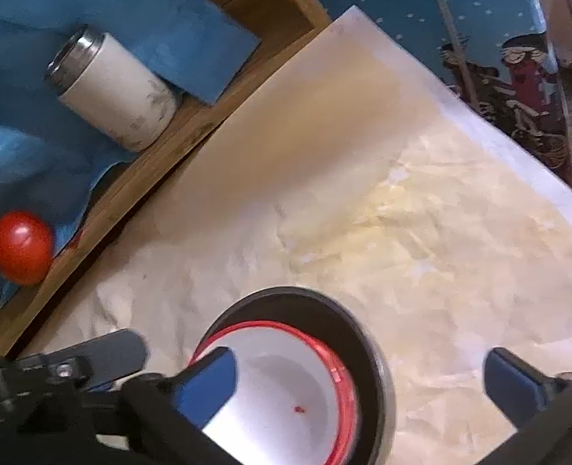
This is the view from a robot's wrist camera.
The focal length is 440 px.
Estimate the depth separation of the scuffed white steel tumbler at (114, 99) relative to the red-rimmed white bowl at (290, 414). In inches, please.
3.8 in
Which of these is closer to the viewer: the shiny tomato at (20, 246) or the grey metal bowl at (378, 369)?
the grey metal bowl
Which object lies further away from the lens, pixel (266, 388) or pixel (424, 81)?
pixel (424, 81)
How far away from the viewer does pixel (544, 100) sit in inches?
18.5 in
